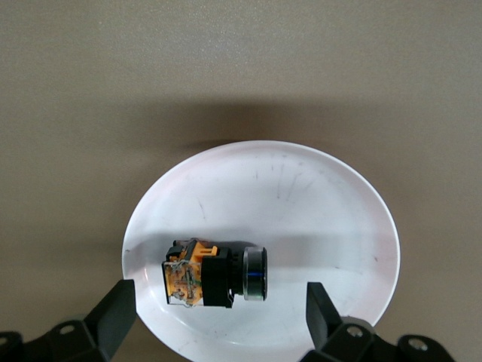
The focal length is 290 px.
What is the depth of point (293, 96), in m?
0.178
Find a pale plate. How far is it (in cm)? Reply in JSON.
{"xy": [285, 197], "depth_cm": 19.7}
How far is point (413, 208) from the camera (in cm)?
20.2
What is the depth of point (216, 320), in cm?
22.9
